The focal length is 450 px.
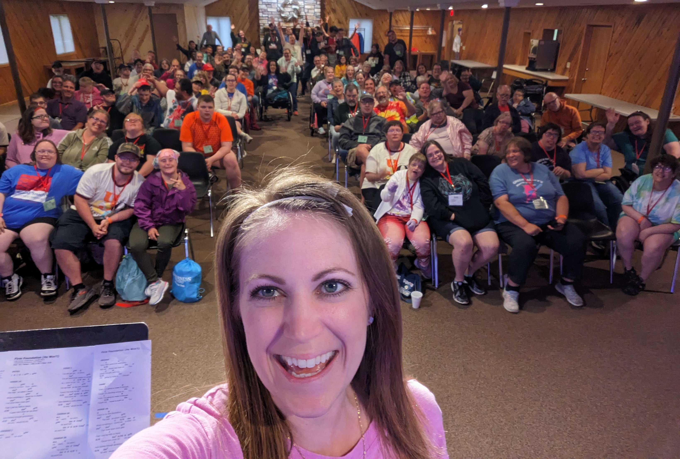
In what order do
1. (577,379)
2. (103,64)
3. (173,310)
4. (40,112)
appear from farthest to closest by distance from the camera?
1. (103,64)
2. (40,112)
3. (173,310)
4. (577,379)

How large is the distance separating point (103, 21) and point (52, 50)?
360 centimetres

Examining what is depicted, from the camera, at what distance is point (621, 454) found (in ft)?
7.67

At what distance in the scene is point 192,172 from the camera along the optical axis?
15.6 ft

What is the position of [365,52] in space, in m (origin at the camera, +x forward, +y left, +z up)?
(20.44, -1.16, 8.06)

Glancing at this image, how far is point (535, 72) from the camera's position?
11.2 m

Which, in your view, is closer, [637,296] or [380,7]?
[637,296]

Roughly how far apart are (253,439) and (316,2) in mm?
20573

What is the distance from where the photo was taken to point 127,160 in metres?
3.65

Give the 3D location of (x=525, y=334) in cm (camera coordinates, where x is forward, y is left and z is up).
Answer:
(335, -139, -78)

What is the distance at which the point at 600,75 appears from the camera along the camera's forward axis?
32.3 feet

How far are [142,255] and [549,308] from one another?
131 inches

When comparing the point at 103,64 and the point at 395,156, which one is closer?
the point at 395,156

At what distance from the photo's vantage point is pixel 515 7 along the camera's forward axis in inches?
497

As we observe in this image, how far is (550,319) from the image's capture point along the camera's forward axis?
3.54 meters

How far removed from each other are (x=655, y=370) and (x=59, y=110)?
716 cm

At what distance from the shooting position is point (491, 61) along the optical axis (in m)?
14.1

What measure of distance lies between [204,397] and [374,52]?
43.6 feet

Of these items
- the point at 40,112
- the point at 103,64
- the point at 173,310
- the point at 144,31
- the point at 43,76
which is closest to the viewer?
the point at 173,310

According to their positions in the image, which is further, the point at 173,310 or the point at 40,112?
the point at 40,112

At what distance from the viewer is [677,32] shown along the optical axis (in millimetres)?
7680

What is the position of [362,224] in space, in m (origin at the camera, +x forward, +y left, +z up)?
(0.83, -0.04, 0.01)

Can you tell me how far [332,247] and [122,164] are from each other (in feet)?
11.3
